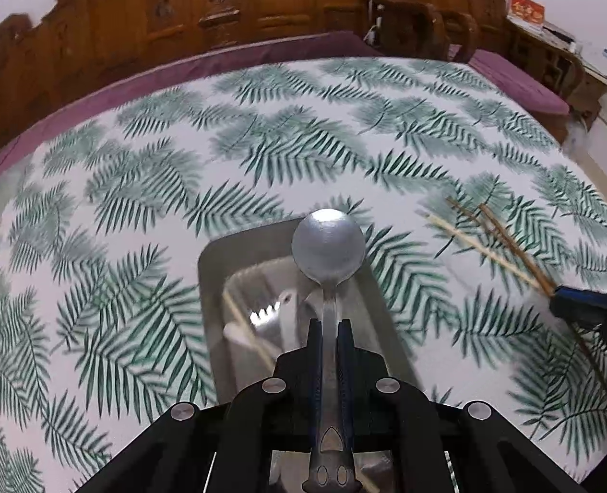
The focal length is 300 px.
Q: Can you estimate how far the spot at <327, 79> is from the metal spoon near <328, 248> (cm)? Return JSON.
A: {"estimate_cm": 45.5}
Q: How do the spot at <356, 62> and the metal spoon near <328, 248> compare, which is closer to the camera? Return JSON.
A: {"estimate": "metal spoon near <328, 248>"}
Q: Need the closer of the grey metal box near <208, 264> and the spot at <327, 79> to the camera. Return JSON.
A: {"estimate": "grey metal box near <208, 264>"}
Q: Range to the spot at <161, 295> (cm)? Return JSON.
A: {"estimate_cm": 25.5}
